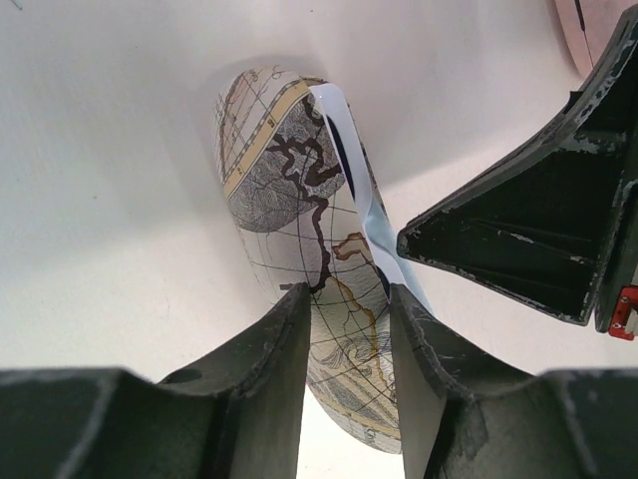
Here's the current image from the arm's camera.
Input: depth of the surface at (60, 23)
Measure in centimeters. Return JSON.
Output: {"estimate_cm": 17.7}
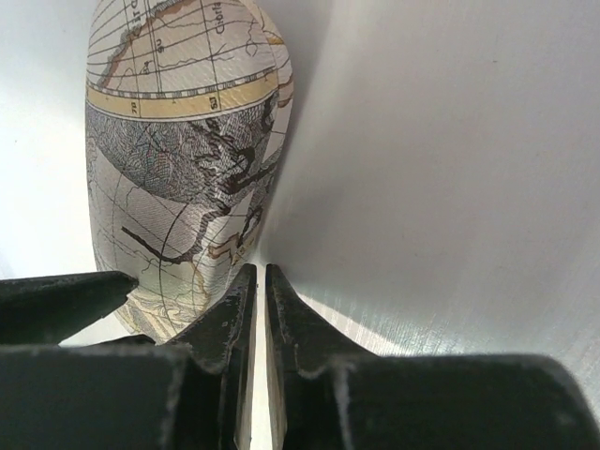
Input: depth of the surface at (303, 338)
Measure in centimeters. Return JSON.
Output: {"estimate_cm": 8.2}
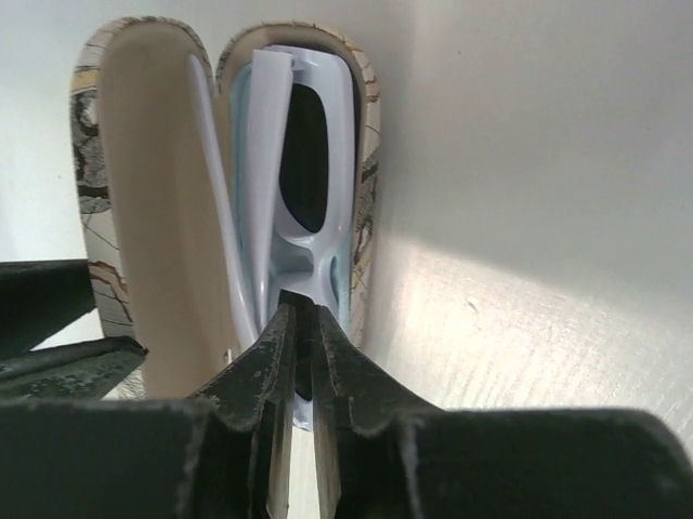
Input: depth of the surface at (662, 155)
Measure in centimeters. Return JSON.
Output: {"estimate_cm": 11.7}
